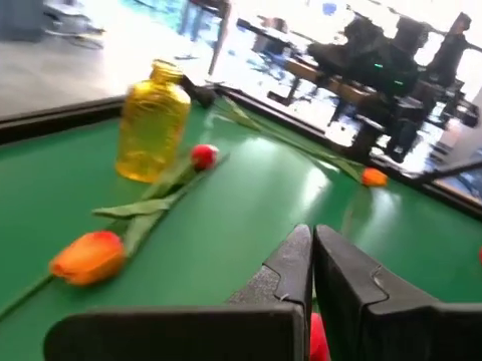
1. Which half of the photo, left or right, would you crop off to get rid of the yellow vase?
Left
2. After flipping this image so left swaps with right, is the yellow vase on the right or left?
Right
